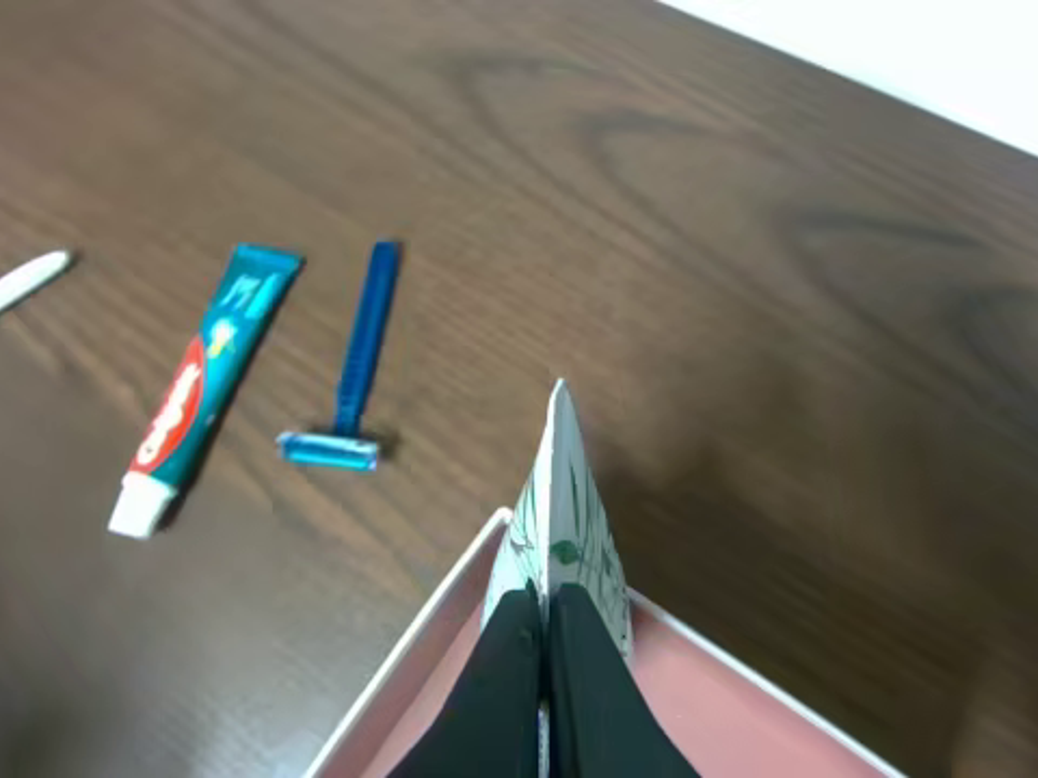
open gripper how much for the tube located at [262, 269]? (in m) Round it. 0.02 metres
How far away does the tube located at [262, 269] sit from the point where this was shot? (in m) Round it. 0.34 metres
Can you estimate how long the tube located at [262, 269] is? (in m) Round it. 0.15 metres
